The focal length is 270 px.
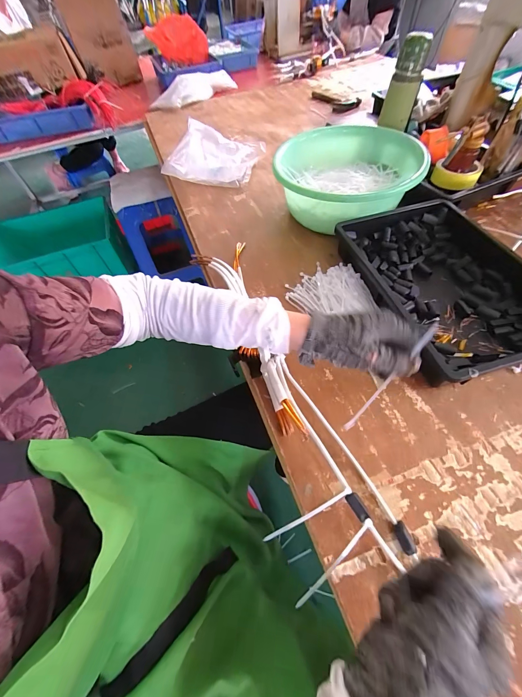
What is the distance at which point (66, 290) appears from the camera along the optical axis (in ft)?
0.822

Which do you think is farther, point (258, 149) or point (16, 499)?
point (258, 149)

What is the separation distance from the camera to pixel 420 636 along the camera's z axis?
0.575 ft

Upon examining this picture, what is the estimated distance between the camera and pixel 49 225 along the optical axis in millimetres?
1386

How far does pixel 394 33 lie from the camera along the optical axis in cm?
147.6

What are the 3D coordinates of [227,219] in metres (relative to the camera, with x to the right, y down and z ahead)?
(-0.087, -0.327, 0.691)

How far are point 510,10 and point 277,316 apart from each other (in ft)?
3.033

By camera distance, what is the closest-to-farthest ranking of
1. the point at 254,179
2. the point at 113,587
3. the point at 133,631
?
the point at 113,587, the point at 133,631, the point at 254,179

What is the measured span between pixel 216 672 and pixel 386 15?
2.449m

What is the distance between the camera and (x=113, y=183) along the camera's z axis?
46.94 inches

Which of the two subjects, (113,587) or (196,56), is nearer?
(113,587)

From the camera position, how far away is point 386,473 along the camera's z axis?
1.185ft

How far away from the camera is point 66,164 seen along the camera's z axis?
6.869ft

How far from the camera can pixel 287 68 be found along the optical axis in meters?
1.197

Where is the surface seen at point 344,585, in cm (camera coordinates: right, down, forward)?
(9.0, 25.5, 30.0)

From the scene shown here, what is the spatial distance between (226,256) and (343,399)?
38.7 cm

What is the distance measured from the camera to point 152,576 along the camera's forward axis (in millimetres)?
349

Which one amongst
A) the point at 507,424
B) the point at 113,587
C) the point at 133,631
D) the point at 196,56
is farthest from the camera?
the point at 196,56

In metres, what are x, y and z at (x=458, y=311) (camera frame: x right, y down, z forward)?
(0.340, -0.065, 0.485)

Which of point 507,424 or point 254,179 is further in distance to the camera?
point 254,179

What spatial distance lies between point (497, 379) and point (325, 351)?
325 mm

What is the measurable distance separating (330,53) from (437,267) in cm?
138.7

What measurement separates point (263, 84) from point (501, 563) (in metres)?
1.671
